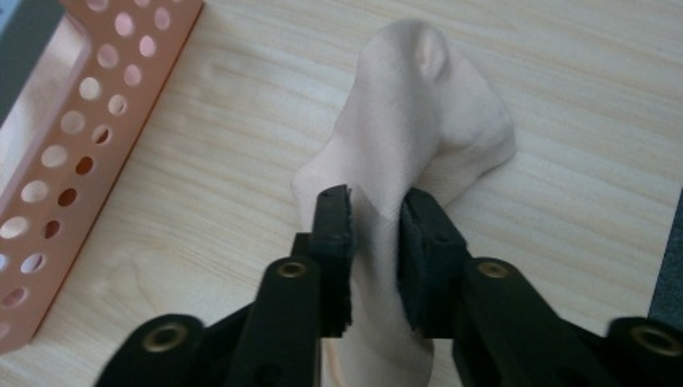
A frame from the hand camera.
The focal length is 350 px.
* **range the surface at (617, 66) to the surface at (438, 363) (m):** 0.16
* **greater camera distance (the surface at (227, 145), the surface at (438, 363)):** surface at (227, 145)
* **more remote of the surface at (182, 165) and the surface at (387, 220):** surface at (182, 165)
